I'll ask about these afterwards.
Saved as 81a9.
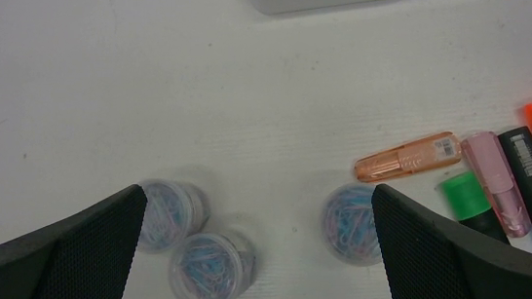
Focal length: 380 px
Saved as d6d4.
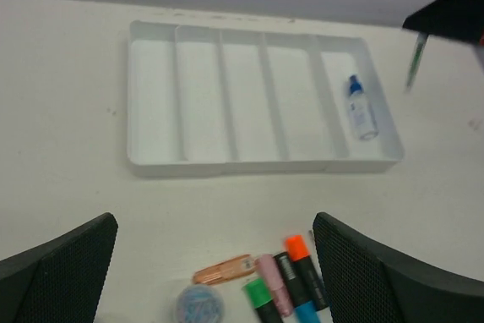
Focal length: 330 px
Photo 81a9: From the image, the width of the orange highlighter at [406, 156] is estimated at 24 millimetres.
